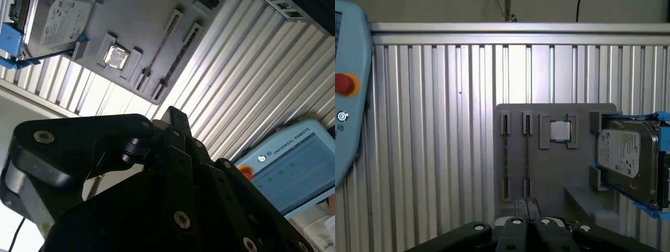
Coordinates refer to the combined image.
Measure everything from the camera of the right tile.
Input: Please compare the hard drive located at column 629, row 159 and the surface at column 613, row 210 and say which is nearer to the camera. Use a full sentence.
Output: Looking at the hard drive located at column 629, row 159 and the surface at column 613, row 210, what sits nearer the lens is the hard drive located at column 629, row 159.
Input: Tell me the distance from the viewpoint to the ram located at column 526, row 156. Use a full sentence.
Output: The camera sees the ram located at column 526, row 156 at a depth of 390 mm.
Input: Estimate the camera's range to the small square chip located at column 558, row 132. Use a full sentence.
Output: The distance from the camera to the small square chip located at column 558, row 132 is 383 mm.
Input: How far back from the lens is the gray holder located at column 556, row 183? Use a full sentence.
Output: From the lens, the gray holder located at column 556, row 183 is about 394 mm away.
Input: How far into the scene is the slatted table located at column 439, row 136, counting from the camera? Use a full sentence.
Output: Looking through the camera, the slatted table located at column 439, row 136 is about 399 mm away.
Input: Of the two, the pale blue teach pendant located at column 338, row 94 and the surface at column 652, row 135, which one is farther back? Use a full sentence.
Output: Depth comparison of the pale blue teach pendant located at column 338, row 94 and the surface at column 652, row 135: the farther is the pale blue teach pendant located at column 338, row 94.
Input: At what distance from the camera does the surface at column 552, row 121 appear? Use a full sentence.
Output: Measured from the camera, the surface at column 552, row 121 is 387 mm away.
